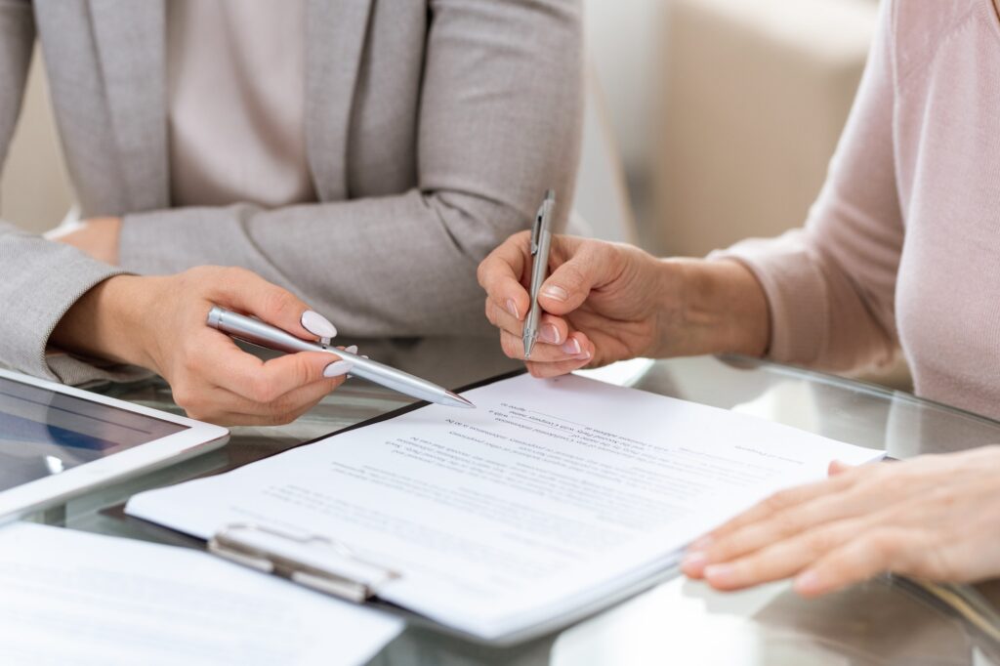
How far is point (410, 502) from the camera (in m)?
1.20
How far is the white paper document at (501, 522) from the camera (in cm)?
126.1
